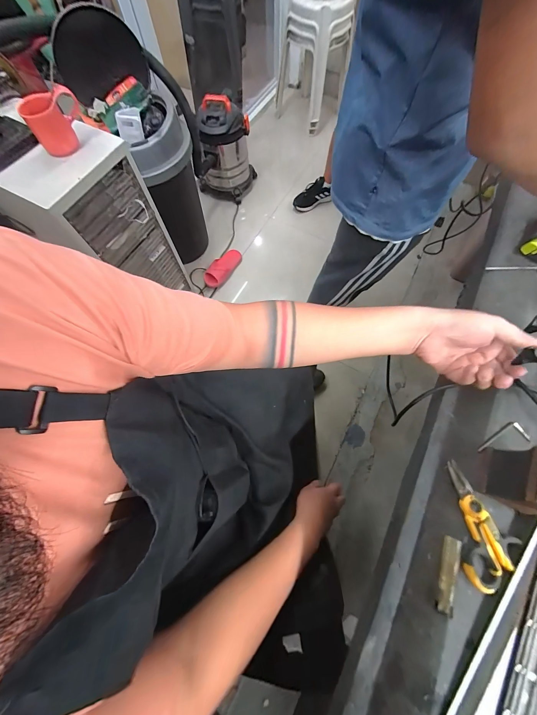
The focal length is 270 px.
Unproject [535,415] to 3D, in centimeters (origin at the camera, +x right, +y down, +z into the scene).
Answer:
(38.8, 8.4, 38.8)

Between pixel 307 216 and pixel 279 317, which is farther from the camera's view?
pixel 307 216

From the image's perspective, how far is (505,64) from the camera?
26.1 cm

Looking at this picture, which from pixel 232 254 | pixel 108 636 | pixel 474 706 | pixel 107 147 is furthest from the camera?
pixel 232 254

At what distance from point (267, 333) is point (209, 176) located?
58.53 inches

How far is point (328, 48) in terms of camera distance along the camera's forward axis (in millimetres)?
1441

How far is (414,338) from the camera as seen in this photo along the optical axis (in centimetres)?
36.7

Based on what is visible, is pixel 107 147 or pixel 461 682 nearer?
pixel 461 682

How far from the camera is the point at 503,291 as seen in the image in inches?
18.70

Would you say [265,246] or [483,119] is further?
[265,246]

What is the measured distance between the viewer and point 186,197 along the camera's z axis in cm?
110.0

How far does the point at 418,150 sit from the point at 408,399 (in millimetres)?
952

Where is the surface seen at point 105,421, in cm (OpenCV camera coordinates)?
(-13.8, 5.4, 22.6)

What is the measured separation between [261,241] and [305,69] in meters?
1.23

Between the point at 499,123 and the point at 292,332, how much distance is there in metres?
0.32

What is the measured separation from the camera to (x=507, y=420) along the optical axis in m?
0.39

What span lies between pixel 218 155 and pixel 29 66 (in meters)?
0.73

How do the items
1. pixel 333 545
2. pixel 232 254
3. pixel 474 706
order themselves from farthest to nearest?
pixel 232 254
pixel 333 545
pixel 474 706

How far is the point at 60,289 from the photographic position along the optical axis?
19.3 centimetres

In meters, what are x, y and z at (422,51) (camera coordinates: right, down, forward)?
(0.194, -0.386, 0.335)

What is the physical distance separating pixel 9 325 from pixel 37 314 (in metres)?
0.02

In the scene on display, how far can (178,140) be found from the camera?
37.65 inches

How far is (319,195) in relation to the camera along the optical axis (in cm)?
149.4
